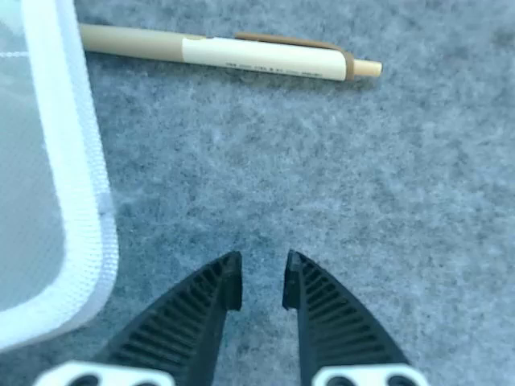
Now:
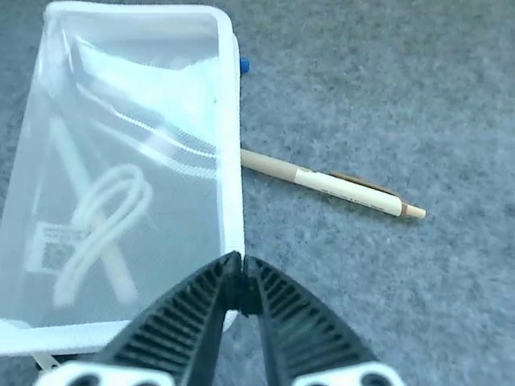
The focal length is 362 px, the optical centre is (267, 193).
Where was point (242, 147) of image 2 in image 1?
[98, 24]
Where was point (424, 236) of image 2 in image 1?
[383, 103]
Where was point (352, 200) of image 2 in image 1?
[273, 71]
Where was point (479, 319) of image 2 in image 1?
[470, 201]
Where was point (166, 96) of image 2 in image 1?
out of view
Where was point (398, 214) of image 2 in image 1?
[342, 77]
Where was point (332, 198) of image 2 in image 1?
[246, 73]
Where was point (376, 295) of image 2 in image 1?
[327, 199]
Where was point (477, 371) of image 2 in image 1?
[475, 271]
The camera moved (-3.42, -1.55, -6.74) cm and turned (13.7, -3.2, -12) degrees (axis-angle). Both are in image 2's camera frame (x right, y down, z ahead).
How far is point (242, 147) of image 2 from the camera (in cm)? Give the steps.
In image 1: (98, 24)
Lens distortion: small
Corrected for the turn = (98, 24) rotated by (-13.7, 3.2, 12) degrees = (161, 97)
Shift in x = 161 - 242 = -81 px
Pixels from centre = 161 - 267 = -106 px
Depth = (focal length * move right - pixels from centre * move ahead) / shift = (362 * (-3.42) - (-106) * (-6.74)) / (-81) = (-1238.04 - 714.44) / (-81) = -1952.48 / (-81) = 24.1 cm
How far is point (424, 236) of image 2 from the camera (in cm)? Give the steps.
In image 1: (383, 103)
Lens distortion: small
Corrected for the turn = (383, 103) rotated by (-13.7, 3.2, 12) degrees = (410, 218)
Shift in y = 218 - 236 = -18 px
Pixels from centre = 218 - 193 = 25 px
Depth = (focal length * move down - pixels from centre * move ahead) / shift = (362 * (-1.55) - 25 * (-6.74)) / (-18) = (-561.1 - (-168.5)) / (-18) = -392.6 / (-18) = 21.8 cm
